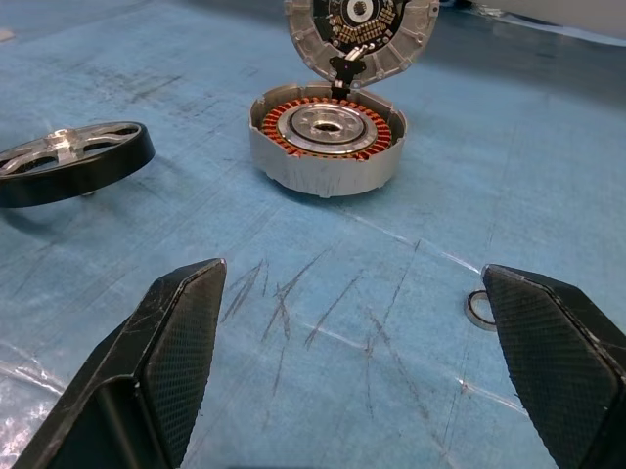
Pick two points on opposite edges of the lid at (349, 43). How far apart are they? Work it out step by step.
Physical size: about 9.3 cm
Opposite edges: (293, 43), (425, 43)
Size in the image = 425 - 293 = 132 px
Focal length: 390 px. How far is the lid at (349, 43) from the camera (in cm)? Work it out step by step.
Distance from the camera = focal length * physical size / size in the image = 390 * 9.3 / 132 = 27.5 cm
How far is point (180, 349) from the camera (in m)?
0.074
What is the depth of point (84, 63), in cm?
34.7
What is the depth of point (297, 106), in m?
0.248
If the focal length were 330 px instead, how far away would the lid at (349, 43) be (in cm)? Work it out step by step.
Distance from the camera = focal length * physical size / size in the image = 330 * 9.3 / 132 = 23.3 cm
